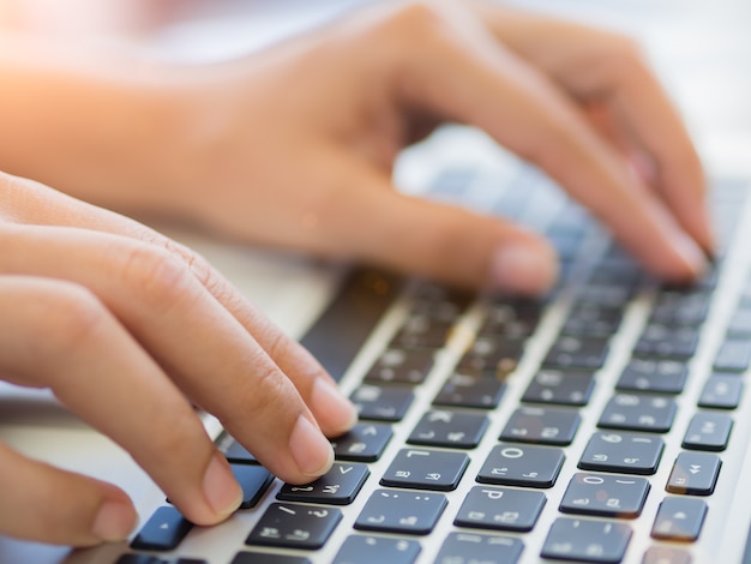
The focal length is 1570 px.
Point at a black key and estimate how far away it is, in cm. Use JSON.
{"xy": [294, 526], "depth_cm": 25.8}
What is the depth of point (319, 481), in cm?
26.9
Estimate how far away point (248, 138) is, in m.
0.374
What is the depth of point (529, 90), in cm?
36.5
